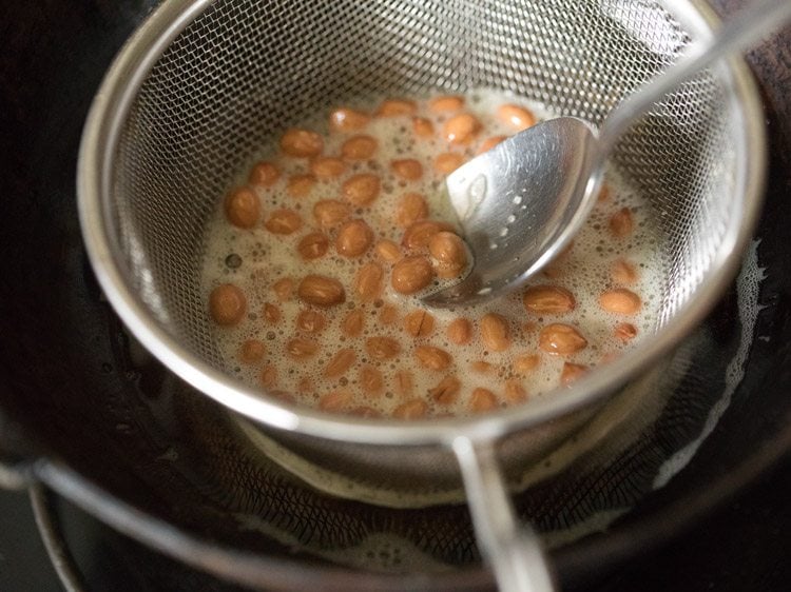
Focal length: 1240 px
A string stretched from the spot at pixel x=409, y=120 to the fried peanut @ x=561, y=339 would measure 9 cm.
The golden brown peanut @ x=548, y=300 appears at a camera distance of 35 cm.
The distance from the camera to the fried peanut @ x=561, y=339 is 34 cm.
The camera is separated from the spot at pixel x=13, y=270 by 33 cm.
